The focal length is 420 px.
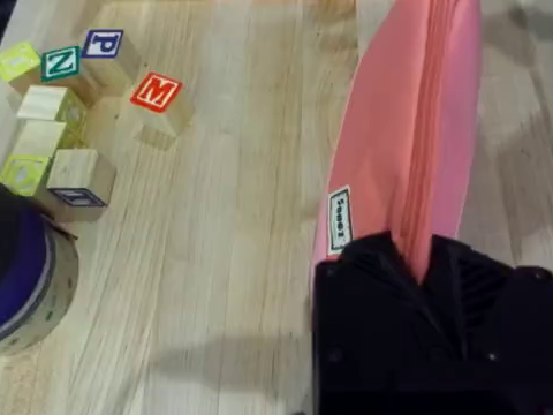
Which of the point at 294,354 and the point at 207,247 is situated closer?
the point at 294,354

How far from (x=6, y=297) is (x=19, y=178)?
0.088 metres

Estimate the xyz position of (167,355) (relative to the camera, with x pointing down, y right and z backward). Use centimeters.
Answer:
(9.1, -6.6, -26.1)

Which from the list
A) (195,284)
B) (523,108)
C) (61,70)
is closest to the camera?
(195,284)

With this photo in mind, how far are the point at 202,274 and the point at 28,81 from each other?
20.8 centimetres

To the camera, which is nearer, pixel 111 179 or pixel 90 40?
pixel 111 179

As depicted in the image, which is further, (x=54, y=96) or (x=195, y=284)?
(x=54, y=96)

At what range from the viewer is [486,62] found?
0.320m

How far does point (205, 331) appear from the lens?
0.867 ft

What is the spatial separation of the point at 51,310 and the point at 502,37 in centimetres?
38.5

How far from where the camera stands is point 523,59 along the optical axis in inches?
12.50

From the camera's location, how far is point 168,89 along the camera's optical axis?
12.10 inches

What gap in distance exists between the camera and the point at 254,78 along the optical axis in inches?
13.42

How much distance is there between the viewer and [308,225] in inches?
11.17

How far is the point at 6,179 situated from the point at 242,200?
15.7 cm

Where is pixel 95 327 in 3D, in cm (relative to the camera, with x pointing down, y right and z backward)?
(7.7, -11.5, -27.5)

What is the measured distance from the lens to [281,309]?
0.865 feet

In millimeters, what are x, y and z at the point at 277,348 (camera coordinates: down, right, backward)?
(86, 1, -254)

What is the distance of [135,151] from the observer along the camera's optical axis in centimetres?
32.7

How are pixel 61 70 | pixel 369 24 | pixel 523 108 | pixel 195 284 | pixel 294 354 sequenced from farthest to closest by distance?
pixel 369 24, pixel 61 70, pixel 523 108, pixel 195 284, pixel 294 354

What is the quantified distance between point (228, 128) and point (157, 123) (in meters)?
0.052

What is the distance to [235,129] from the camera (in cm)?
32.3

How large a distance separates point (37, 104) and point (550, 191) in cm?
36.6
